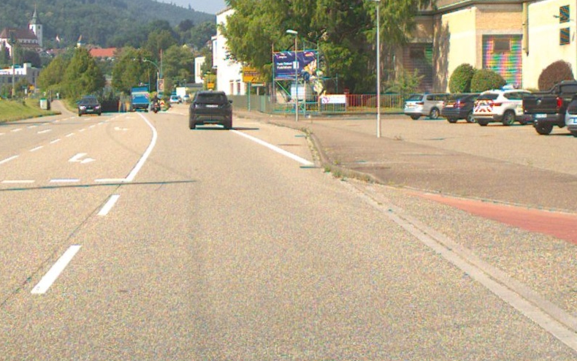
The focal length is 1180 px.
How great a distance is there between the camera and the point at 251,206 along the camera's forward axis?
53.9 feet

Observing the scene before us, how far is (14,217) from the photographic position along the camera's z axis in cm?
1492

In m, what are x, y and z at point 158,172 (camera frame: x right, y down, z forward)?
(-2.60, -0.15, 23.46)

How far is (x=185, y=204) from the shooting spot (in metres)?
16.8

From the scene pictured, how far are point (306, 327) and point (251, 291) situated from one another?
1.42m

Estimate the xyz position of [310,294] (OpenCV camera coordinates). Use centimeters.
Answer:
(17, 85, 939)

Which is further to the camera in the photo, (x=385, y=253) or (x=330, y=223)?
(x=330, y=223)

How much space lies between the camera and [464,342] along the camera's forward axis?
7610mm

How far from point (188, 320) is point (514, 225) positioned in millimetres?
6781

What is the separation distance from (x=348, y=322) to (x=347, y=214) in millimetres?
7289

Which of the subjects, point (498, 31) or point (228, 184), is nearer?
point (228, 184)

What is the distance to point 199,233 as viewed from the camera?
13.3m

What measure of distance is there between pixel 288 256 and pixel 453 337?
370cm

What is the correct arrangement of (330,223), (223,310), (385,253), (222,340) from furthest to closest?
1. (330,223)
2. (385,253)
3. (223,310)
4. (222,340)

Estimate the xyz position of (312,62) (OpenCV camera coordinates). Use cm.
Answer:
(156, -727, 7616)

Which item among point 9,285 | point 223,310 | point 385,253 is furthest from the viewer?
point 385,253

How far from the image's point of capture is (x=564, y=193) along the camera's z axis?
692 inches

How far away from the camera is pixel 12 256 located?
36.8 ft

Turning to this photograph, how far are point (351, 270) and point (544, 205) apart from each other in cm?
645

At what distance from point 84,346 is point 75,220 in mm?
7445

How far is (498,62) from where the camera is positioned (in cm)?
7678

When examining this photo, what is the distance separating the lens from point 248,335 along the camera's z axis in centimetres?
771

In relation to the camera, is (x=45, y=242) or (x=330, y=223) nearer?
(x=45, y=242)
